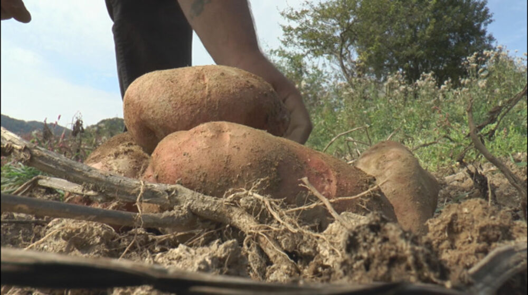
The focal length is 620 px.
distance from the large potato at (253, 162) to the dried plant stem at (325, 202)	8.9 cm
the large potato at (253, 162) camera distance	62.9 cm
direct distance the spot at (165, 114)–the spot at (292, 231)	22.2 cm
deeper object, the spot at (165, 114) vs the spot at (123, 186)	the spot at (165, 114)
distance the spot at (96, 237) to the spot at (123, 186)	5.5 cm
